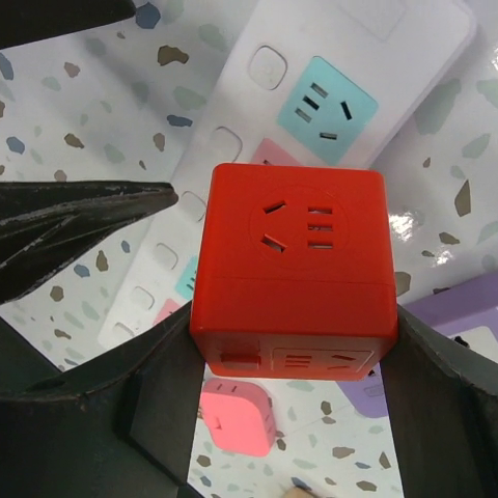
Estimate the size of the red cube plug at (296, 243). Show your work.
Actual size ≈ 7.3 cm
Endpoints: (292, 377), (299, 167)
Size in the image = sqrt((299 - 292)^2 + (377 - 167)^2) = 210 px
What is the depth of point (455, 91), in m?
0.18
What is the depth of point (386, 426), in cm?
29.0
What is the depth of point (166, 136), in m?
0.24
